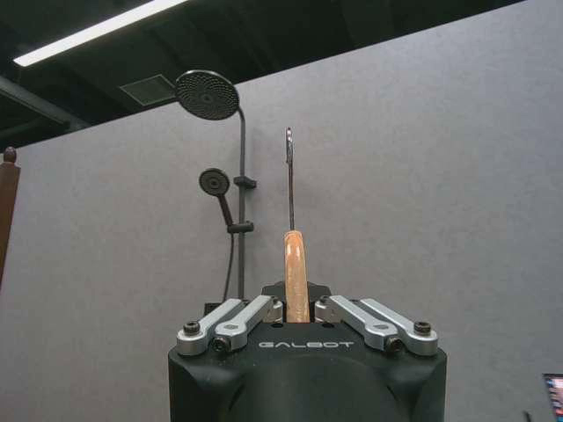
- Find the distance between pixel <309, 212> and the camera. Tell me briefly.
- 1.3 m, roughly.
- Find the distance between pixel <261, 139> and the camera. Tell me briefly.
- 1.5 m, roughly.
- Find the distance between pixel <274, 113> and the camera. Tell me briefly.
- 1.5 m, roughly.
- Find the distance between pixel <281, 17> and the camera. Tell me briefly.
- 3.7 m, roughly.
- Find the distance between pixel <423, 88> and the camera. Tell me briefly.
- 1.3 m, roughly.
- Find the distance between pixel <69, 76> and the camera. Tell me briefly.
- 4.0 m, roughly.
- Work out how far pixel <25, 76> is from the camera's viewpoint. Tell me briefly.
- 3.7 m from the camera.
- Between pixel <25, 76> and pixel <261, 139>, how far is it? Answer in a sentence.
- I'd say 3.7 m.
